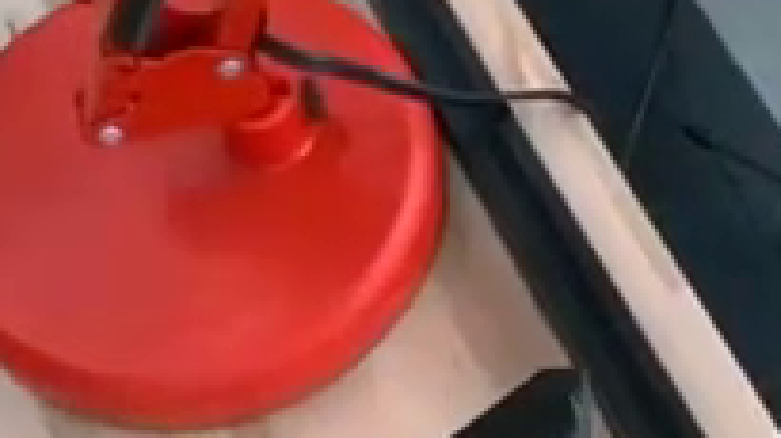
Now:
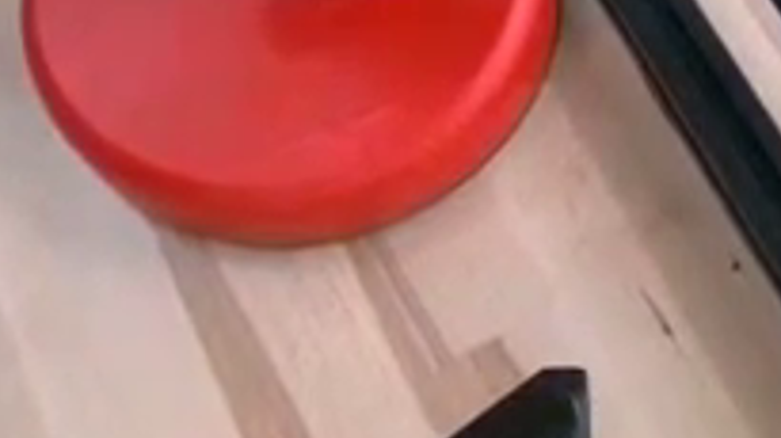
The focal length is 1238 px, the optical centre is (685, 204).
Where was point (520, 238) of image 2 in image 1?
[399, 425]
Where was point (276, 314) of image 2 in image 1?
out of view
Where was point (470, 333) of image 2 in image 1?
out of view
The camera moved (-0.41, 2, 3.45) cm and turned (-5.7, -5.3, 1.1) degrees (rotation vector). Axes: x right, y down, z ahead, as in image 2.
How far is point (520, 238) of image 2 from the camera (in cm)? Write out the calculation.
In image 1: (399, 425)
Lens distortion: small
Without the rotation = (399, 425) rotated by (5.7, 5.3, -1.1) degrees = (523, 301)
Disparity in y = 301 − 238 = 63 px
Pixels from centre = 301 − 204 = 97 px
Depth = (focal length × move down − pixels from centre × move ahead) / disparity = (1238 × 2 − 97 × 3.45) / 63 = (2476 − 334.65) / 63 = 2141.35 / 63 = 34.0 cm
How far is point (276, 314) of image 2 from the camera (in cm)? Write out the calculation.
In image 1: out of view, so can't triangulate
Depth ≈ 32.9 cm
